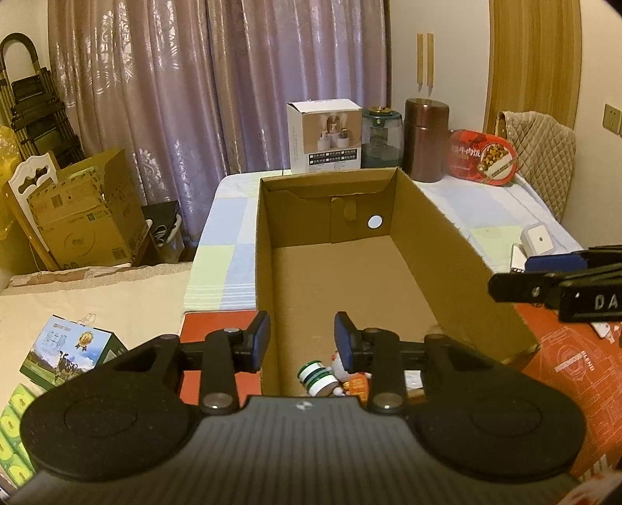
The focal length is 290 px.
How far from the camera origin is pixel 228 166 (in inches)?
59.47

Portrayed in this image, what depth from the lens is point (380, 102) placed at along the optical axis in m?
1.372

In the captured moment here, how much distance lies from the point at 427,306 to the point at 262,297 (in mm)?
235

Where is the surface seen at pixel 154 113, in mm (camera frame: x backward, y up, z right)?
(-1286, 712, -795)

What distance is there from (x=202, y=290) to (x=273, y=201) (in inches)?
6.72

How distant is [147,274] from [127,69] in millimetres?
1117

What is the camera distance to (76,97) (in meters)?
1.121

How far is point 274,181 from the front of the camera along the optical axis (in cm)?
40.6

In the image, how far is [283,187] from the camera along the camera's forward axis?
0.415m

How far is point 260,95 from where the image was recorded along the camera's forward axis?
1292mm

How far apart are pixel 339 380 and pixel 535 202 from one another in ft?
2.214

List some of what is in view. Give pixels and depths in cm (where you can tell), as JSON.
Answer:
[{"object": "green-and-white spool", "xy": [317, 378], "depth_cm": 26.5}, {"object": "open cardboard box", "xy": [435, 229], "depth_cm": 33.1}, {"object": "brown canister", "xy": [426, 139], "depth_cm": 59.9}, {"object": "white product box", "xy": [324, 133], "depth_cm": 55.4}, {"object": "green glass jar", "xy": [381, 137]}, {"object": "red food tin", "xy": [483, 157], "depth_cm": 61.6}]

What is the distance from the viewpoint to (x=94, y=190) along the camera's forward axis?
2.592 ft

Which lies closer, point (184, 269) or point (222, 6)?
point (184, 269)

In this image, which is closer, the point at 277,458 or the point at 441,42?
the point at 277,458

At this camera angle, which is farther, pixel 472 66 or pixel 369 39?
pixel 369 39

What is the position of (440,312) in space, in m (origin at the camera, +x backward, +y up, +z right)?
(-0.333, -0.082, 0.172)

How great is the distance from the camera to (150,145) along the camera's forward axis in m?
1.388
